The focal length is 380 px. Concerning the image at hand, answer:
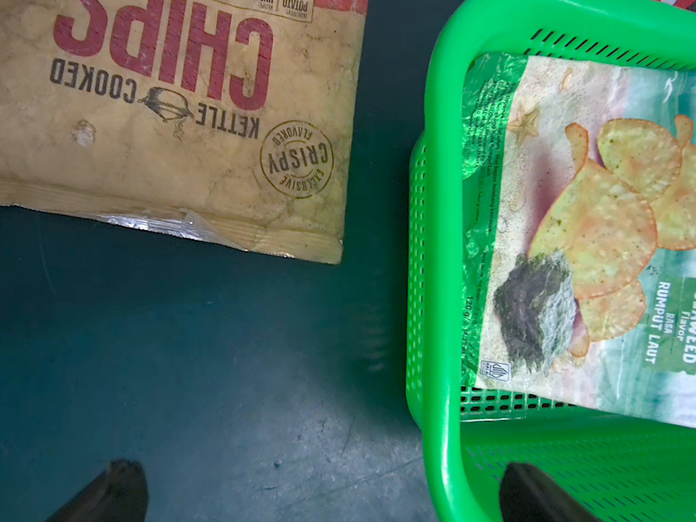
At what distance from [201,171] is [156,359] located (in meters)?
0.100

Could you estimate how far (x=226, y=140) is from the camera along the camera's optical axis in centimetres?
21.3

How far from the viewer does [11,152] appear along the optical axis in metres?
0.178

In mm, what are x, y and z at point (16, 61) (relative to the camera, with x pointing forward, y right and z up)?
(181, -165, 92)

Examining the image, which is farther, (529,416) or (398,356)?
(529,416)

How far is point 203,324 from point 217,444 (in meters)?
0.065

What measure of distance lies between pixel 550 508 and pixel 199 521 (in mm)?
198

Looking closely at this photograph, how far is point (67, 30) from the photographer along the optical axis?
0.619 feet

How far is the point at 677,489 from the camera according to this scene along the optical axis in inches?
8.87

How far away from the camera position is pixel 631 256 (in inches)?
9.13

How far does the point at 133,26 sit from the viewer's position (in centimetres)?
20.1

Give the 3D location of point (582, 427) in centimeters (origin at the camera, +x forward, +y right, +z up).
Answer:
(27.7, 16.4, -11.0)

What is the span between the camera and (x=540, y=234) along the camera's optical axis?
0.228m

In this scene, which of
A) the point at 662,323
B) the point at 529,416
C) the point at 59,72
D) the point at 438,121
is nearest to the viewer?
the point at 438,121

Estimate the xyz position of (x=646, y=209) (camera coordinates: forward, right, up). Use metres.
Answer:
(0.231, 0.171, 0.027)

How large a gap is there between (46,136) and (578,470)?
340 millimetres

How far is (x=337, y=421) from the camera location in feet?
0.769

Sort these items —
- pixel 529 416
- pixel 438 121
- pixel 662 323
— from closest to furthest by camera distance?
1. pixel 438 121
2. pixel 662 323
3. pixel 529 416

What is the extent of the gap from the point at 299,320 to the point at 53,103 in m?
0.167

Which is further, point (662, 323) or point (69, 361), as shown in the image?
point (662, 323)

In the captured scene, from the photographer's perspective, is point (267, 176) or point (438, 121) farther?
point (267, 176)

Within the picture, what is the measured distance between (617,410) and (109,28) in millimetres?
350

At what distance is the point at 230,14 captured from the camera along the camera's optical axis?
220 mm
